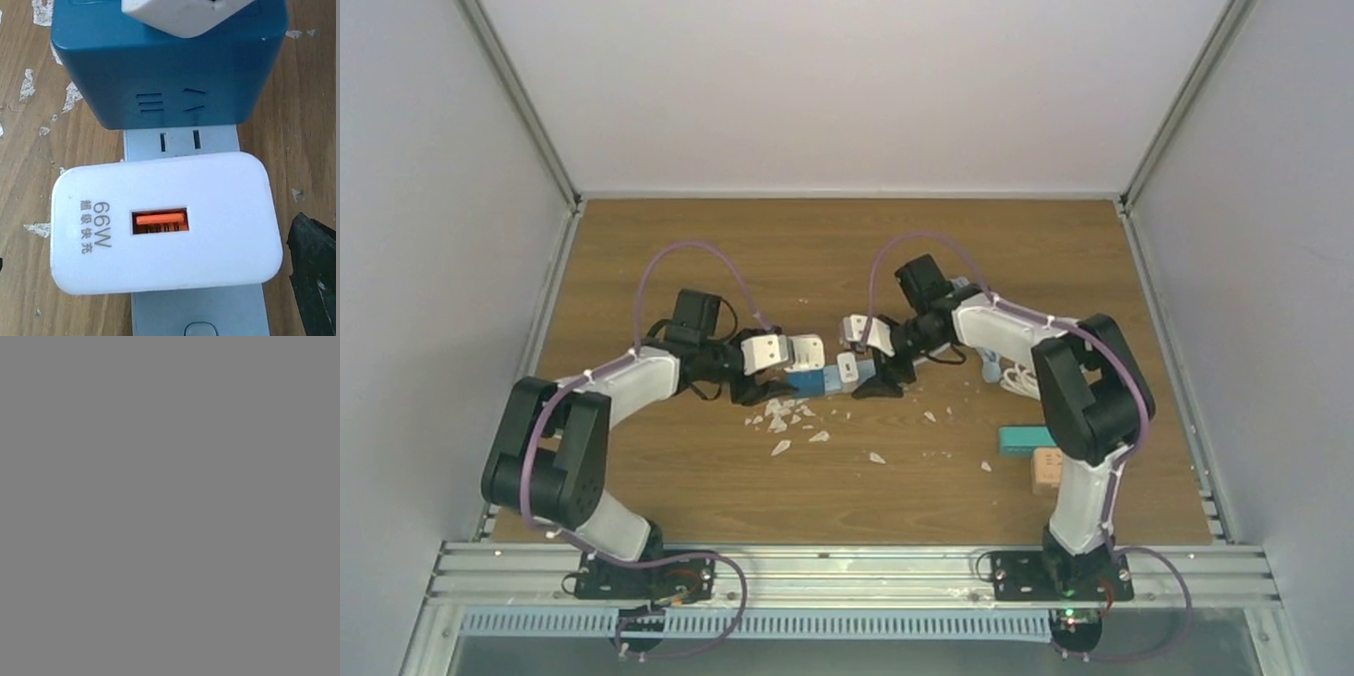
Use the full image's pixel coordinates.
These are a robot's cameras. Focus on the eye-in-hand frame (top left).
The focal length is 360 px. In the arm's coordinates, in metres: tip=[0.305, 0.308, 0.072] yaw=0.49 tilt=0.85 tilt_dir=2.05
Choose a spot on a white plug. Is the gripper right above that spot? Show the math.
White plug: pixel (167, 234)
Spot straight below the gripper: (143, 242)
Offset right in the image ≈ 0.006 m
Offset up in the image ≈ 0.000 m
Image right, in the arm's axes = (cos(yaw), sin(yaw)) = (cos(0.49), sin(0.49)) = (0.882, 0.471)
Image up, in the arm's axes = (-sin(yaw), cos(yaw)) = (-0.471, 0.882)
Move = offset right × image right + offset up × image up = 0.006 × (0.882, 0.471) + 0.000 × (-0.471, 0.882) = (0.005, 0.003) m
New position = tip + move = (0.305, 0.308) + (0.005, 0.003) = (0.310, 0.311) m
Length of the move = √(0.005² + 0.003²) = 0.006 m
Lined up (within 0.02 m)? 0.006 < 0.02, so yes
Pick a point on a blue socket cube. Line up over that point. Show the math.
Blue socket cube: pixel (168, 66)
Spot straight below the gripper: (143, 242)
Offset right in the image ≈ 0.007 m
Offset up in the image ≈ 0.043 m
Image right, in the arm's axes = (cos(yaw), sin(yaw)) = (cos(0.49), sin(0.49)) = (0.882, 0.471)
Image up, in the arm's axes = (-sin(yaw), cos(yaw)) = (-0.471, 0.882)
Move = offset right × image right + offset up × image up = 0.007 × (0.882, 0.471) + 0.043 × (-0.471, 0.882) = (-0.014, 0.041) m
New position = tip + move = (0.305, 0.308) + (-0.014, 0.041) = (0.291, 0.349) m
Length of the move = √((-0.014)² + 0.041²) = 0.043 m
Lined up to begin with (within 0.02 m)? 0.043 ≥ 0.02, so no
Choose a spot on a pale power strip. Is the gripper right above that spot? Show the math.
Pale power strip: pixel (196, 143)
Spot straight below the gripper: (143, 242)
Offset right in the image ≈ 0.021 m
Offset up in the image ≈ 0.037 m
Image right, in the arm's axes = (cos(yaw), sin(yaw)) = (cos(0.49), sin(0.49)) = (0.882, 0.471)
Image up, in the arm's axes = (-sin(yaw), cos(yaw)) = (-0.471, 0.882)
Move = offset right × image right + offset up × image up = 0.021 × (0.882, 0.471) + 0.037 × (-0.471, 0.882) = (0.001, 0.043) m
New position = tip + move = (0.305, 0.308) + (0.001, 0.043) = (0.306, 0.351) m
Length of the move = √(0.001² + 0.043²) = 0.043 m
Lined up (within 0.02 m)? 0.043 ≥ 0.02, so no
